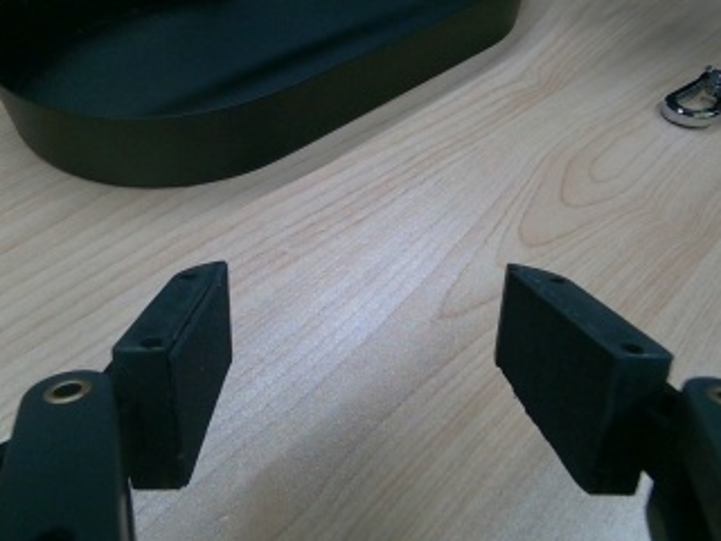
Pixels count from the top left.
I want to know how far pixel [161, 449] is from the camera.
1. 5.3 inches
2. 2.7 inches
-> 2
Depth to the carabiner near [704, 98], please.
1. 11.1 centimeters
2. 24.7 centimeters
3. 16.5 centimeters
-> 2
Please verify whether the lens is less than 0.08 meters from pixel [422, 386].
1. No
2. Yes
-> 1
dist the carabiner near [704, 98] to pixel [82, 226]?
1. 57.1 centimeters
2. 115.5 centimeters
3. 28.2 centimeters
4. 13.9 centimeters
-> 3
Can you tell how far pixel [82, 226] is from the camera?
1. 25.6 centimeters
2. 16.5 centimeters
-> 2
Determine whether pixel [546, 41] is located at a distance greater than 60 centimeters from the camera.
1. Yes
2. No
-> 2
